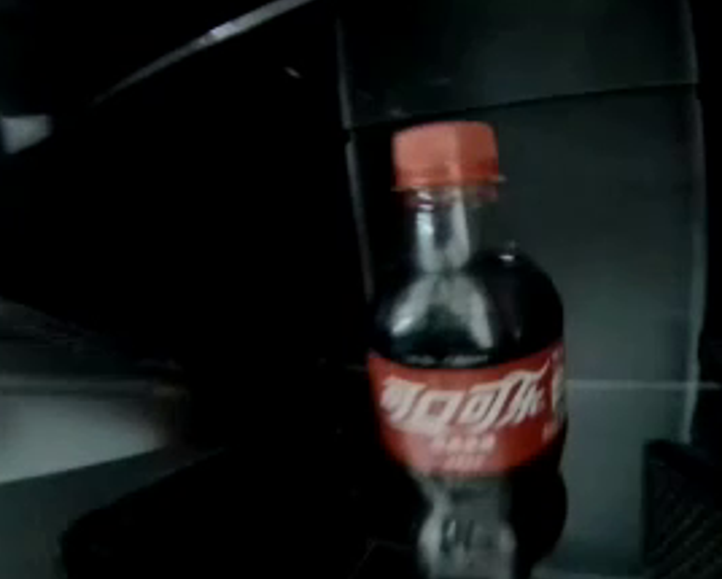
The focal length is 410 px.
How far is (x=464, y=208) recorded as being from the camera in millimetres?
107

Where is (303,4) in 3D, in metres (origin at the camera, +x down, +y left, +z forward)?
(-0.078, 0.019, 0.099)

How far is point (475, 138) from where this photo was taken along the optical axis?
9.9 centimetres

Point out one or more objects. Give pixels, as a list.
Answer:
- small cola bottle [464,370]

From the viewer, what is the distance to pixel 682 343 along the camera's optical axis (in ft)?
0.749

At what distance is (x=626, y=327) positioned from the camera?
9.82 inches

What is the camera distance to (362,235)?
0.361m

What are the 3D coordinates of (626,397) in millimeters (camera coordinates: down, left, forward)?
(83, -187, 251)

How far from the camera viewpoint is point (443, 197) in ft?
0.339

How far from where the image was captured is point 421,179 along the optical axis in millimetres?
102

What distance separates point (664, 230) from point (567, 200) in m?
0.070

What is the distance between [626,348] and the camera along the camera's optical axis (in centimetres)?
25.2
